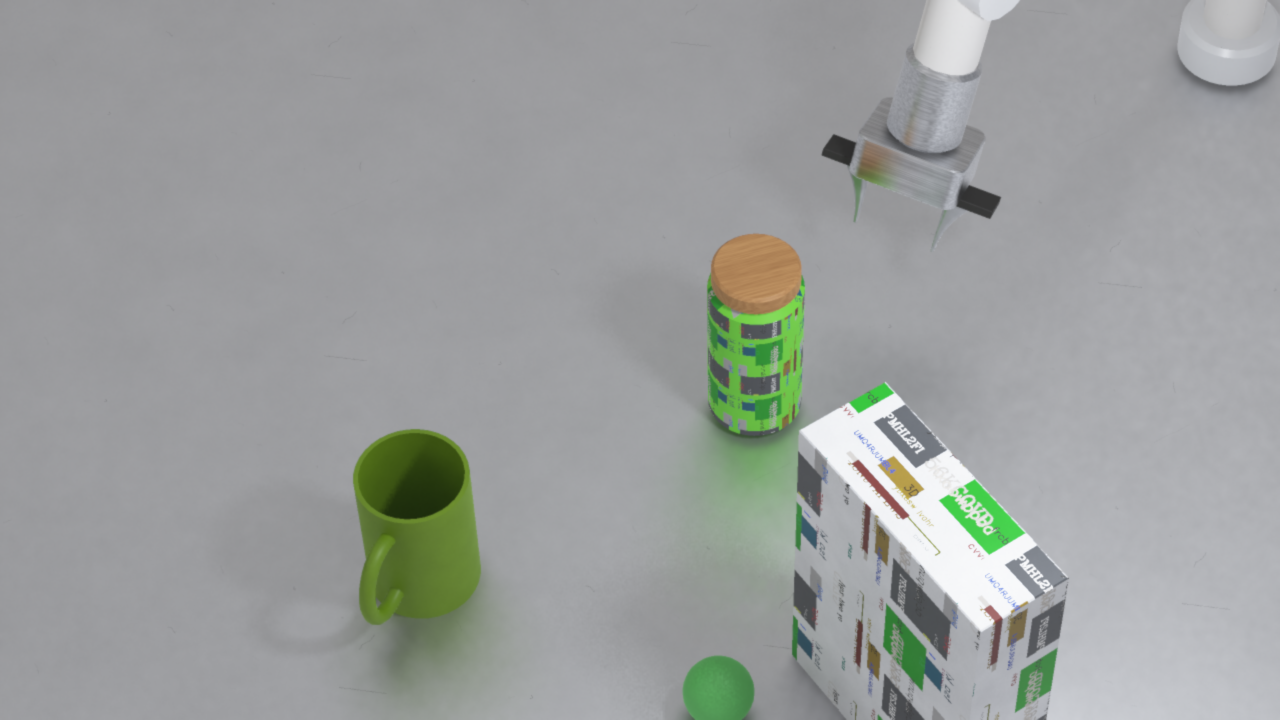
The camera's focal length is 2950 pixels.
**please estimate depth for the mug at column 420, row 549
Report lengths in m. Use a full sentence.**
The mug at column 420, row 549 appears at a camera distance of 1.76 m.

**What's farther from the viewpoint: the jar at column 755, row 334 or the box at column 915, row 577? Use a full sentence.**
When the jar at column 755, row 334 and the box at column 915, row 577 are compared by camera distance, the farther is the jar.

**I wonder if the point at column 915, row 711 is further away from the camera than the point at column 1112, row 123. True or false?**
false

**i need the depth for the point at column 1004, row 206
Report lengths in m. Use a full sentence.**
Measured from the camera, the point at column 1004, row 206 is 2.01 m away.

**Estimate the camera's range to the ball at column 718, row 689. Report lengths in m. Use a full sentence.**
The distance between the lens and the ball at column 718, row 689 is 1.73 m.

